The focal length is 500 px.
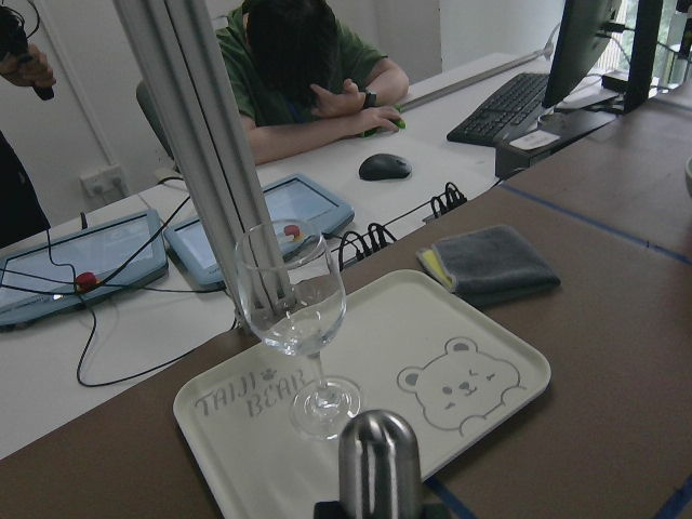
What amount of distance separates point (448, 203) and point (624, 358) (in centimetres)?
38.7

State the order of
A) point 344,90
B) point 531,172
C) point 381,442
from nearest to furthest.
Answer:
point 381,442 → point 531,172 → point 344,90

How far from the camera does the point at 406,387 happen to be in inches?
18.67

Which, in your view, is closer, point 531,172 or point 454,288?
point 454,288

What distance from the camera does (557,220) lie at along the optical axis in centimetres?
65.3

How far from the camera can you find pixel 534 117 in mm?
1116

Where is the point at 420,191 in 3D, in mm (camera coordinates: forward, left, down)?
(949, -139, -133)

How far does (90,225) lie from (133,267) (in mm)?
226

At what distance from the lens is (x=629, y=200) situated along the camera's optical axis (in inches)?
26.12

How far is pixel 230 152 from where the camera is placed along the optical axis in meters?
0.444

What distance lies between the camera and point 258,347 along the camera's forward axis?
542mm

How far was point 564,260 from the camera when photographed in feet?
1.926

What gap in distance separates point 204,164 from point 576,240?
1.456 ft

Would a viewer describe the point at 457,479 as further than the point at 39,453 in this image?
No

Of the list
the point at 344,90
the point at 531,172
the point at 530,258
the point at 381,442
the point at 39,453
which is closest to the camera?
the point at 381,442

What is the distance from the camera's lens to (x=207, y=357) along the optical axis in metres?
0.543

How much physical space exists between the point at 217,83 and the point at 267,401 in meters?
0.290

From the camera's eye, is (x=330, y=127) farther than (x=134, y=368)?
Yes

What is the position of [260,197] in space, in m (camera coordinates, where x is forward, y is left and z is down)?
(0.478, 0.082, -0.062)

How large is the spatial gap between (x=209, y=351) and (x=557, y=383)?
35.3 centimetres

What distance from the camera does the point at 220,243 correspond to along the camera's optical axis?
0.487 meters

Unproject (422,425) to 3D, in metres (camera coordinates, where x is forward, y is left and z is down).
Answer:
(0.438, -0.066, 0.142)

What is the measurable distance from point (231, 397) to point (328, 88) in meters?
0.831
